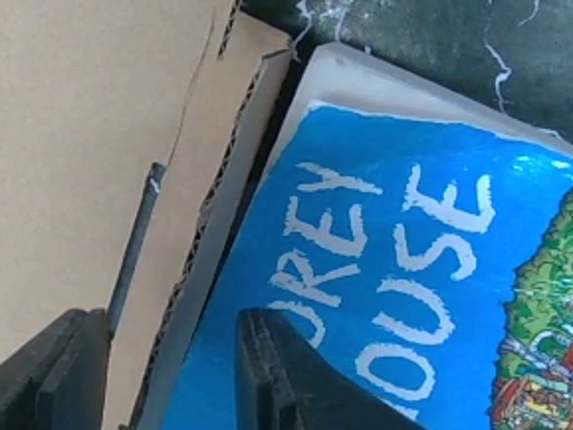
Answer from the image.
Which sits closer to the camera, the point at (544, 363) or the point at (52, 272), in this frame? the point at (544, 363)
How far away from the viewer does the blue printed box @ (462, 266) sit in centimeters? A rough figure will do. 15 cm
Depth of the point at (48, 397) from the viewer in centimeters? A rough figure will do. 10 cm
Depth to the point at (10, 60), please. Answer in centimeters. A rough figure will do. 19 cm
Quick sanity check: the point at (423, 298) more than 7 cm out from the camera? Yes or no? yes
